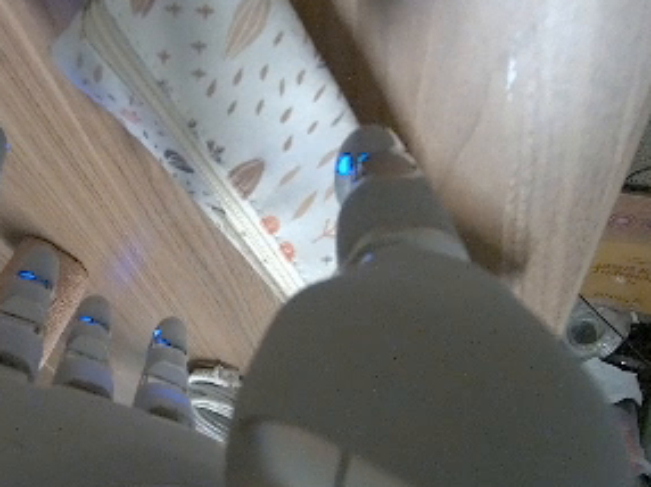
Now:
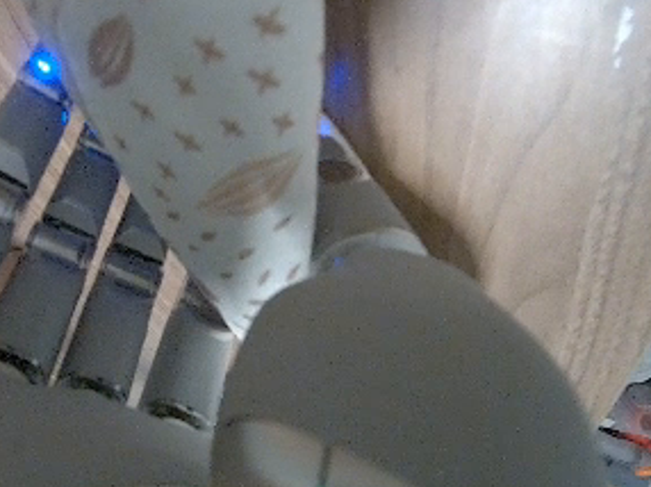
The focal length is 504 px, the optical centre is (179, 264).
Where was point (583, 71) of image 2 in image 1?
[497, 103]
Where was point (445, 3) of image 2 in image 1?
[396, 48]
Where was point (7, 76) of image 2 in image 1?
[46, 83]
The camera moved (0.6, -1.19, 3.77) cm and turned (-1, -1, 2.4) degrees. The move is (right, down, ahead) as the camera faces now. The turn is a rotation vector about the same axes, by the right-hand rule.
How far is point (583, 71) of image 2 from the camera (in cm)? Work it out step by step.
Match in image 1: (497, 103)
Lens distortion: small, but non-square pixels can throw off triangulation
Depth ≈ 11.7 cm
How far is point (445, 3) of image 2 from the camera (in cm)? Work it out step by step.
Match in image 1: (396, 48)
Lens distortion: small, but non-square pixels can throw off triangulation
Depth ≈ 11.6 cm
